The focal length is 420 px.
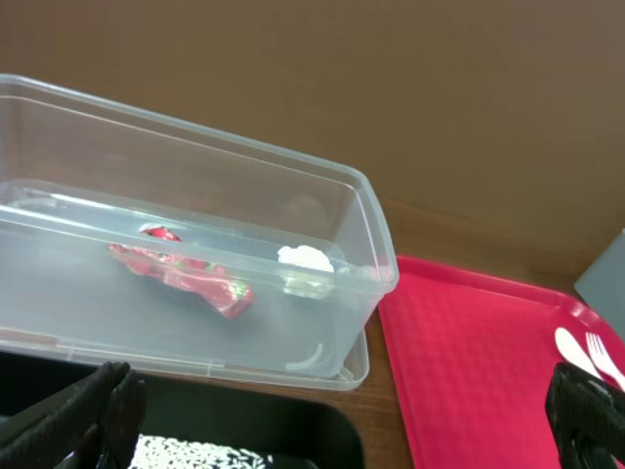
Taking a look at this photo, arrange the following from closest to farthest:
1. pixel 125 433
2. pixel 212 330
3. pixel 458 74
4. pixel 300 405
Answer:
pixel 125 433, pixel 300 405, pixel 212 330, pixel 458 74

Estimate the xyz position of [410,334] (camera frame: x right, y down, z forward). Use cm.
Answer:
(9.0, 9.1, 38.0)

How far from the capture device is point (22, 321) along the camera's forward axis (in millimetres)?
261

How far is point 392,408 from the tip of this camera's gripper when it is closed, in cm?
23.8

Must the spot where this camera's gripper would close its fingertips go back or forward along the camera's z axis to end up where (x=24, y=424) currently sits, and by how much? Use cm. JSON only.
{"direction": "back", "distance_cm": 2.6}

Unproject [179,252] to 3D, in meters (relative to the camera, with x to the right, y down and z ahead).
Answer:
(-0.070, 0.009, 0.230)

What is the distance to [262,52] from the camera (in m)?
0.527

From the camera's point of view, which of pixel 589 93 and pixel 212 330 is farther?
pixel 589 93

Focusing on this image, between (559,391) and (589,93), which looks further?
(589,93)

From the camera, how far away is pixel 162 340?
0.275 metres

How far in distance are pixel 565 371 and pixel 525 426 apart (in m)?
0.293

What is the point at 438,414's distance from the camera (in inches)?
12.23

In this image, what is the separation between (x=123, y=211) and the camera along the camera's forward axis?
40.9 cm

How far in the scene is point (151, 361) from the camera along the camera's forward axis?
0.918 feet

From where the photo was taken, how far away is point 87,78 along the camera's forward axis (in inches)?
21.34

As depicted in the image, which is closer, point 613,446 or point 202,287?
point 613,446

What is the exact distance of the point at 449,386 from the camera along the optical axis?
1.108 feet

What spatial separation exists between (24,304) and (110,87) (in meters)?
0.381

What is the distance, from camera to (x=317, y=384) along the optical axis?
30.3 cm

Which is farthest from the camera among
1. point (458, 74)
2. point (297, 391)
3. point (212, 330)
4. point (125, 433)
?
point (458, 74)

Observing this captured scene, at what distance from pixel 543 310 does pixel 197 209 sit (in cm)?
40.7

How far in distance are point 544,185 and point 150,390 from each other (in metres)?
0.616

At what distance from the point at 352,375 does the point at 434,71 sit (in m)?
0.410

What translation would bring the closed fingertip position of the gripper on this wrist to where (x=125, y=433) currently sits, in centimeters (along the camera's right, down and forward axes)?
(-4.6, 0.8, -0.2)

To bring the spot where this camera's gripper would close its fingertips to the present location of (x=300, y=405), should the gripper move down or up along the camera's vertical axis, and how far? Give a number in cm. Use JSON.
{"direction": "down", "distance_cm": 6.4}

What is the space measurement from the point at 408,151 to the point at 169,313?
17.11 inches

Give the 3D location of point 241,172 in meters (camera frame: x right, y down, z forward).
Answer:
(-0.064, -0.057, 0.396)
